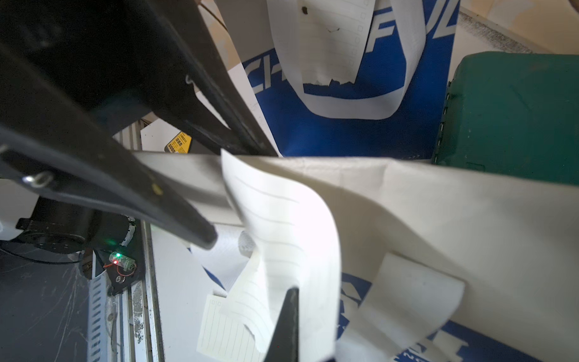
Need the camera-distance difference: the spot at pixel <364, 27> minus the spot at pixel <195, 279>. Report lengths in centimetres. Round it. -19
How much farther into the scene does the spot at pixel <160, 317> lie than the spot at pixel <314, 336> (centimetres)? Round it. 29
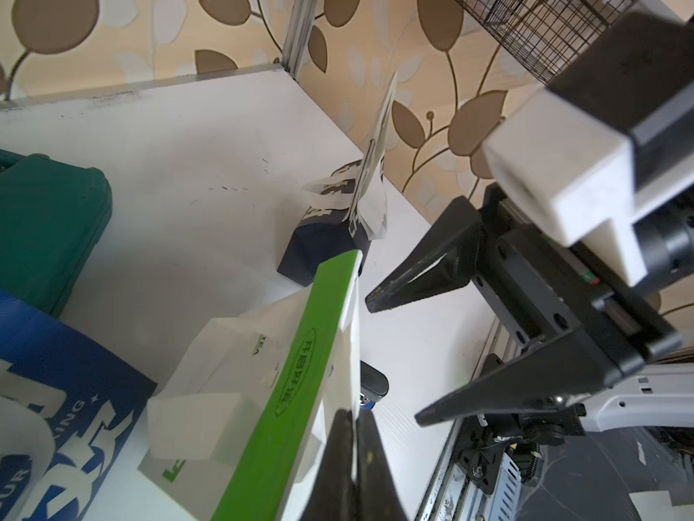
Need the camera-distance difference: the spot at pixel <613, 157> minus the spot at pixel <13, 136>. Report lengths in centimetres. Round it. -30
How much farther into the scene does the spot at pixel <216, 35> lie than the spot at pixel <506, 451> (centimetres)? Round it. 10
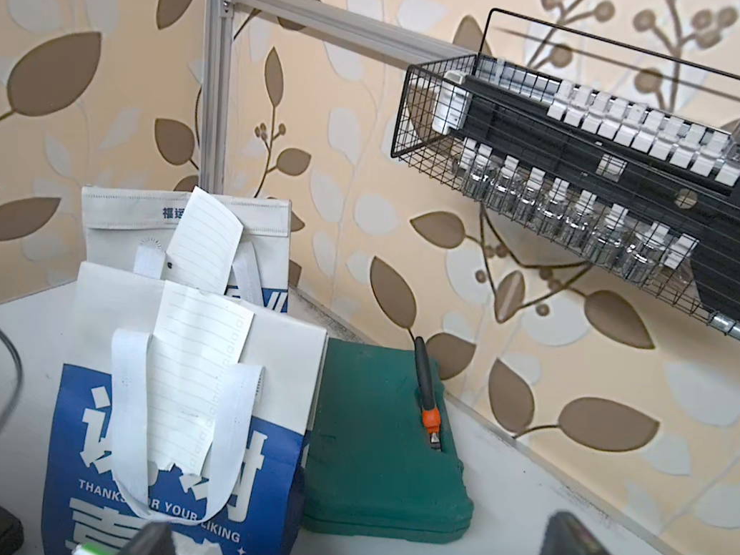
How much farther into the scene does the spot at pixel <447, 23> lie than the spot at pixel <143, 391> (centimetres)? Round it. 23
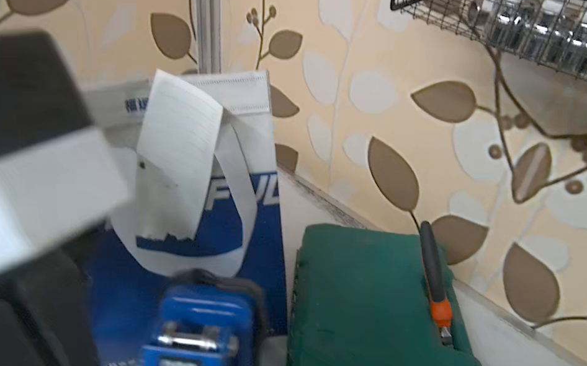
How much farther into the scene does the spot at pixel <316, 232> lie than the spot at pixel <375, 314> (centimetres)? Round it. 10
